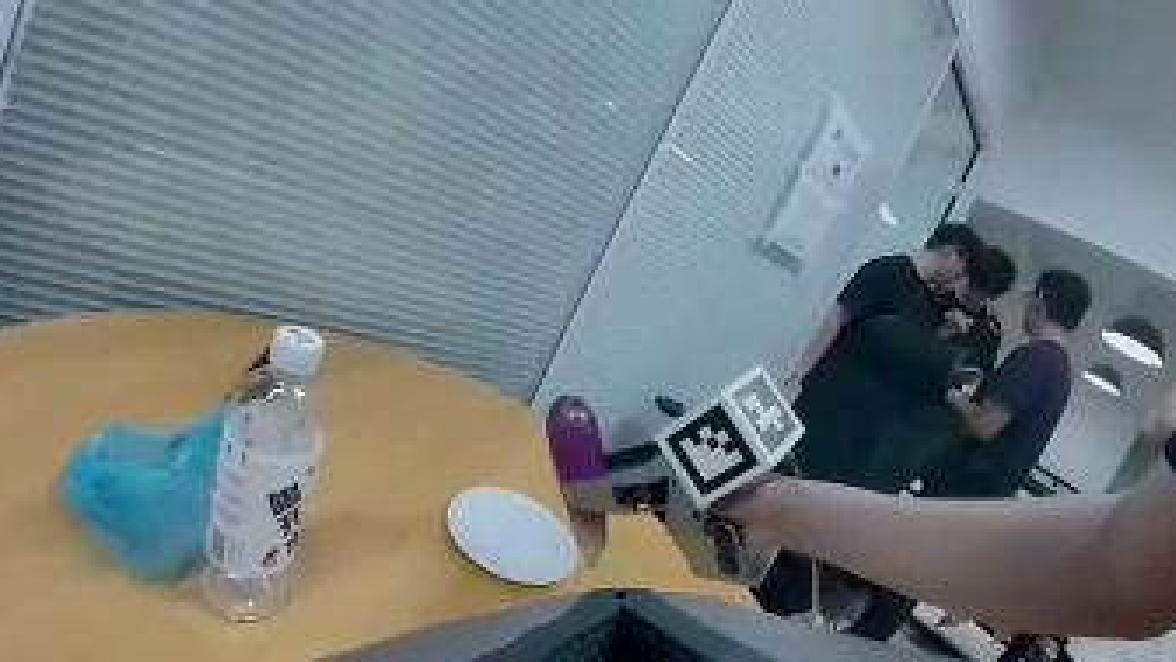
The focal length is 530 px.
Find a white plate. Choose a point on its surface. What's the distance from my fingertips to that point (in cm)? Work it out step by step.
Where the fingertips would meet: pixel (648, 572), depth: about 11.0 cm
White plate: pixel (498, 527), depth: about 58.2 cm
Forward = object depth - fingertip depth = 58.2 - 11.0 = 47.2 cm
Right of the fingertips: about -13.9 cm
Down from the fingertips: about 17.5 cm
Distance = sqrt(forward^2 + right^2 + down^2) = sqrt(47.2^2 + (-13.9)^2 + 17.5^2) = 52.2 cm
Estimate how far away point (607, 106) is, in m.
0.996
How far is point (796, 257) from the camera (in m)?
1.640
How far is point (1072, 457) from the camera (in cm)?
341.3
